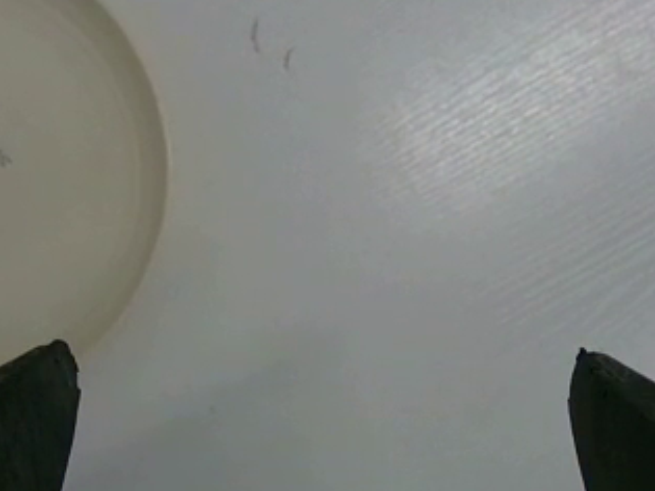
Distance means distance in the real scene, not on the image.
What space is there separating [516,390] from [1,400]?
0.905 ft

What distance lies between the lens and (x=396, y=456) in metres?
0.355

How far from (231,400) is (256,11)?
6.53 inches

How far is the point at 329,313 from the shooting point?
0.353 m

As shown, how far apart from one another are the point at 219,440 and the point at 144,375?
4.2 centimetres

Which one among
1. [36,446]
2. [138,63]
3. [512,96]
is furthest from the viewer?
[512,96]

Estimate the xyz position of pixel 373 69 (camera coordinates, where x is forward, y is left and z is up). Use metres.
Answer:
(0.350, -0.020, 0.075)

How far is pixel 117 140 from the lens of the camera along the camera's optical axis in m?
0.343

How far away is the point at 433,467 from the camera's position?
35.6 cm

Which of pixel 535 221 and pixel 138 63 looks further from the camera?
pixel 535 221

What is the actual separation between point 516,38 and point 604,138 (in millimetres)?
58

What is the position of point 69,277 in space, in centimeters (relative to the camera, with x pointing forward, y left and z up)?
(34.4, 10.7, -1.4)

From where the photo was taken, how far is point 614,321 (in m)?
0.356

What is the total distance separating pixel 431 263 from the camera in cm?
35.3

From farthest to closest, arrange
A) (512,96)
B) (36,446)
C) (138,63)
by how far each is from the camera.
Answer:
(512,96)
(138,63)
(36,446)

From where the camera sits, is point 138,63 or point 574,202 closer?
point 138,63

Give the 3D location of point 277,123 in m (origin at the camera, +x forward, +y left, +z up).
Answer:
(0.350, 0.021, 0.051)

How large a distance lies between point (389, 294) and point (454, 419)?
0.205ft

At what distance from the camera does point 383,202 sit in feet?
1.155

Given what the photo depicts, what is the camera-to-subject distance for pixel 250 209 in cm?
35.1

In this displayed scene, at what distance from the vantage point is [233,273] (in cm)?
35.1

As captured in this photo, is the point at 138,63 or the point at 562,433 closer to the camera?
the point at 138,63
